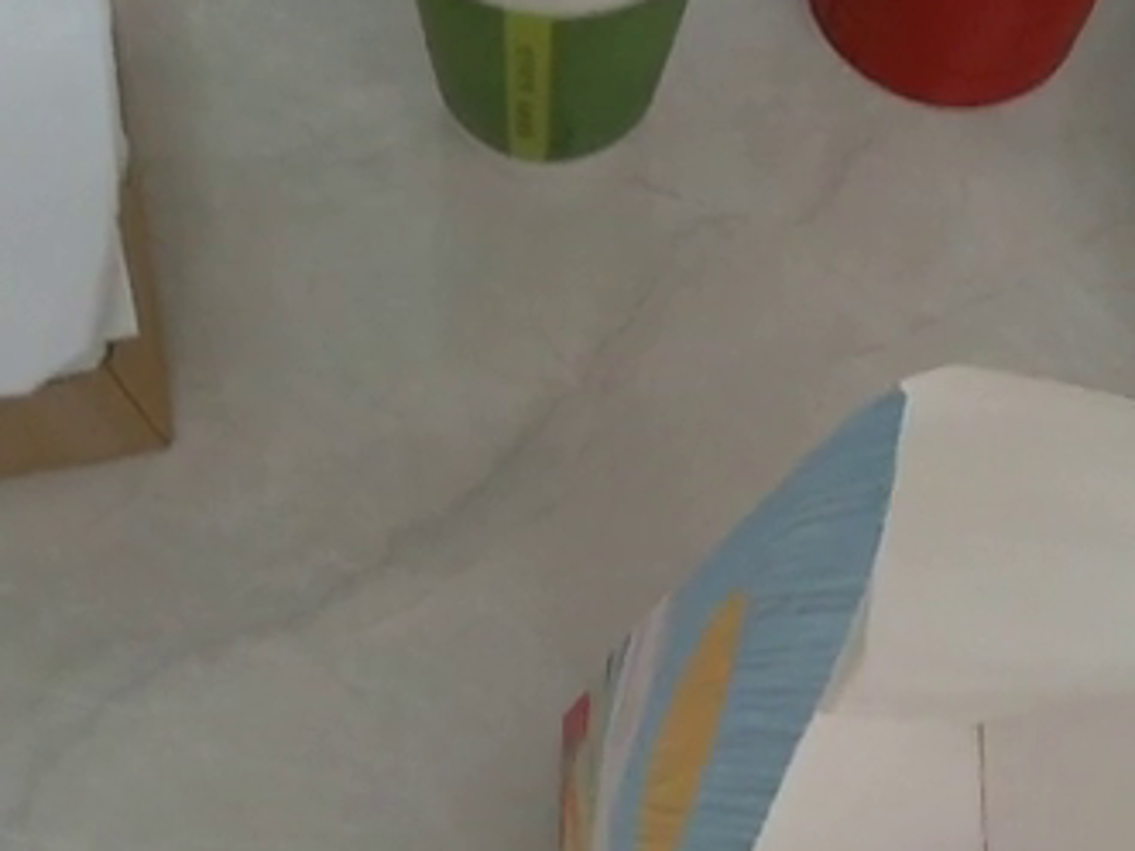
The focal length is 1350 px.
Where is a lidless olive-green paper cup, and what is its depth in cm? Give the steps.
Pixel: (546, 90)
Opposite edges: (431, 52), (667, 57)
Apparent span = √((667 − 431)² + (57 − 52)²) = 236 px
Real span ≈ 6.4 cm
Distance from the camera = focal length × real span ÷ apparent span = 1350 × 6.4 ÷ 236 = 36.6 cm
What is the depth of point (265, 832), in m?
0.35
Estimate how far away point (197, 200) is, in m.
0.39
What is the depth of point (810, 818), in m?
0.35
